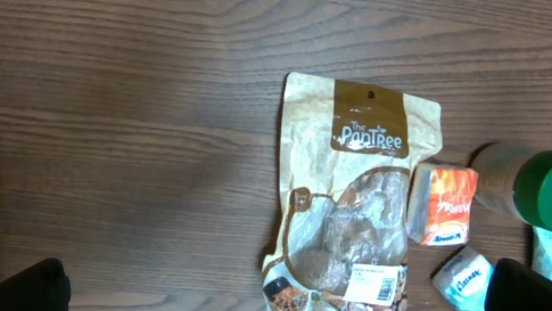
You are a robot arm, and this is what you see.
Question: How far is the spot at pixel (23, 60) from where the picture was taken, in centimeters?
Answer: 29.5cm

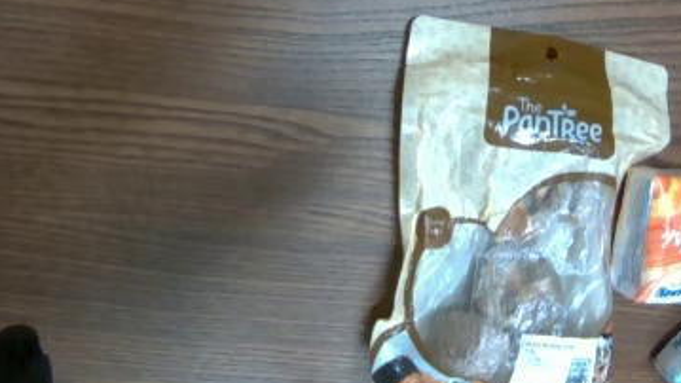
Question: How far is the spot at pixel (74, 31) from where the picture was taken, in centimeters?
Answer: 31.4cm

